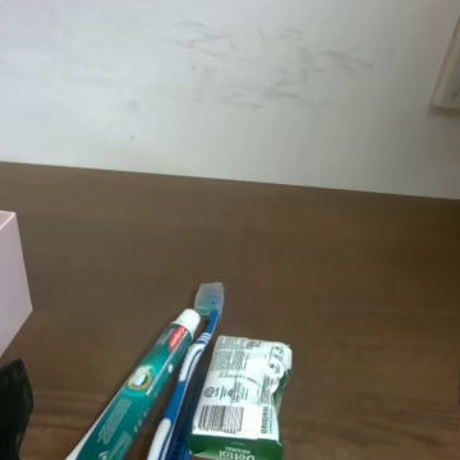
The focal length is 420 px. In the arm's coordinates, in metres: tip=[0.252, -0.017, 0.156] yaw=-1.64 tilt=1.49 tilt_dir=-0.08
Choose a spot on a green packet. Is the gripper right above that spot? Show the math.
Green packet: at (234, 435)
Going straight down, the gripper lands: below the image
Offset right in the image ≈ 0.018 m
Offset up in the image ≈ 0.080 m
Image right, in the arm's axes = (cos(yaw), sin(yaw)) = (cos(-1.64), sin(-1.64)) = (-0.069, -0.998)
Image up, in the arm's axes = (-sin(yaw), cos(yaw)) = (0.998, -0.069)
Move = offset right × image right + offset up × image up = 0.018 × (-0.069, -0.998) + 0.080 × (0.998, -0.069) = (0.079, -0.023) m
Target = tip + move = (0.252, -0.017) + (0.079, -0.023) = (0.331, -0.040) m
Length of the move = √(0.079² + (-0.023)²) = 0.082 m
Lined up (within 0.02 m)? 0.082 ≥ 0.02, so no
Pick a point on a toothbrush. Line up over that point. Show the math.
Toothbrush: at (208, 306)
Going straight down, the gripper lands: below the image
Offset right in the image ≈ 0.000 m
Offset up in the image ≈ 0.209 m
Image right, in the arm's axes = (cos(yaw), sin(yaw)) = (cos(-1.64), sin(-1.64)) = (-0.069, -0.998)
Image up, in the arm's axes = (-sin(yaw), cos(yaw)) = (0.998, -0.069)
Move = offset right × image right + offset up × image up = 0.000 × (-0.069, -0.998) + 0.209 × (0.998, -0.069) = (0.209, -0.014) m
Target = tip + move = (0.252, -0.017) + (0.209, -0.014) = (0.461, -0.031) m
Length of the move = √(0.209² + (-0.014)²) = 0.209 m
Lined up to begin with (within 0.02 m)? 0.209 ≥ 0.02, so no
